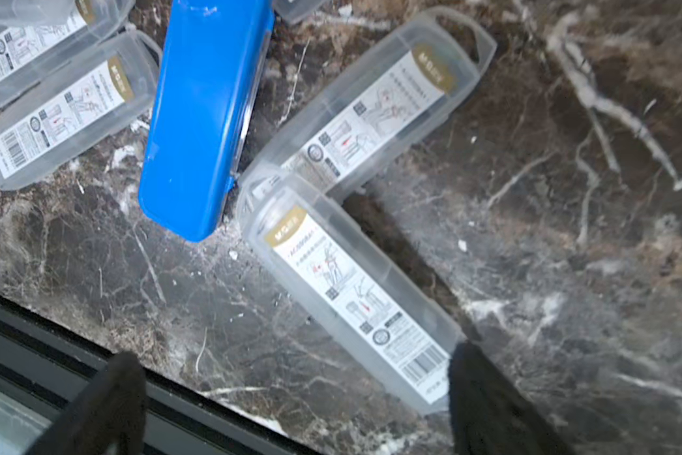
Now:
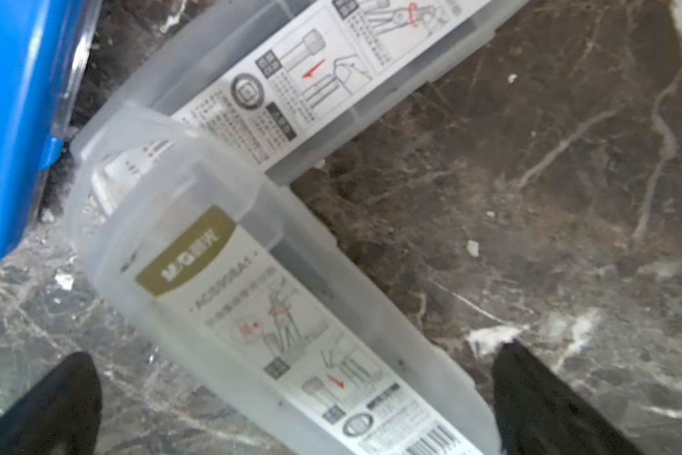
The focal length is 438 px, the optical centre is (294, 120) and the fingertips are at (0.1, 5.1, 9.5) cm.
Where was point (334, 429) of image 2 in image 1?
[367, 337]
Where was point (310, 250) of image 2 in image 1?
[345, 229]
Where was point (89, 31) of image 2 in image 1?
[246, 127]
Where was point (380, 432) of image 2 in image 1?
[395, 344]
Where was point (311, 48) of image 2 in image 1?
[344, 130]
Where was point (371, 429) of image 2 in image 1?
[390, 341]
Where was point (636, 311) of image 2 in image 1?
[591, 297]
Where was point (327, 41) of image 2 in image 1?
[352, 126]
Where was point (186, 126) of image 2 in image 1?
[286, 170]
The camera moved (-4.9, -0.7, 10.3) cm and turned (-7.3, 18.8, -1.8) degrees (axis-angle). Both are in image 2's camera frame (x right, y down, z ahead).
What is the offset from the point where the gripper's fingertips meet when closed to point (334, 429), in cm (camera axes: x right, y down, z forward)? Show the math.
Match in image 1: (367, 337)
Lens distortion: small
With the camera's turn undone = (367, 337) rotated by (7.3, -18.8, 1.8) degrees = (216, 271)
Disparity in y = 271 − 429 = -158 px
Pixels from centre = 271 − 120 = 151 px
Depth = (focal length × move down − pixels from centre × move ahead) / disparity = (438 × (-0.7) − 151 × 10.3) / (-158) = (-306.6 − 1555.3) / (-158) = -1861.9 / (-158) = 11.8 cm
Right of the camera ≈ 1.1 cm
Down from the camera ≈ 7.8 cm
From the fingertips = (right, down, depth) − fingertips = (1.1, 7.8, 11.8) − (0.1, 5.1, 9.5) = (1.0, 2.7, 2.3) cm
If I closed now, would that point be between the fingertips? no
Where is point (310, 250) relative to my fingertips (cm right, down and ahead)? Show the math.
Match in image 1: (345, 229)
Lens distortion: small
With the camera's turn undone = (345, 229) rotated by (7.3, -18.8, 1.8) degrees = (197, 171)
Disparity in x = 197 − 310 = -113 px
Pixels from centre = 197 − 294 = -97 px
Depth = (focal length × move right − pixels from centre × move ahead) / disparity = (438 × (-4.9) − (-97) × 10.3) / (-113) = (-2146.2 − (-999.1)) / (-113) = -1147.1 / (-113) = 10.2 cm
Right of the camera ≈ 0.4 cm
Down from the camera ≈ 2.8 cm
From the fingertips = (right, down, depth) − fingertips = (0.4, 2.8, 10.2) − (0.1, 5.1, 9.5) = (0.3, -2.3, 0.7) cm
If I closed now, would that point be between the fingertips? no
